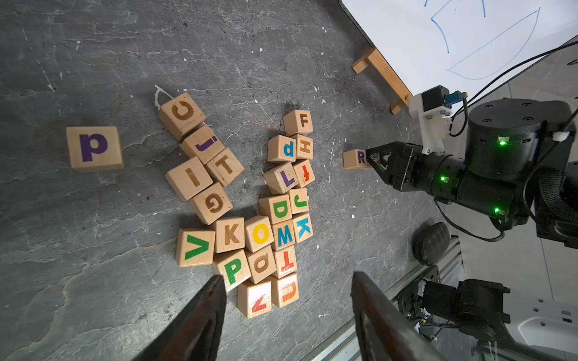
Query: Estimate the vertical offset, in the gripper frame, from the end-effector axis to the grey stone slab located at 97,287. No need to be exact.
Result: down: 7 centimetres
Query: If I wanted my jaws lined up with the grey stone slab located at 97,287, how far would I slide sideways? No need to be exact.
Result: left: 16 centimetres
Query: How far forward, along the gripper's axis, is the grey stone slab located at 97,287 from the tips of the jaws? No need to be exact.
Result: 5 centimetres
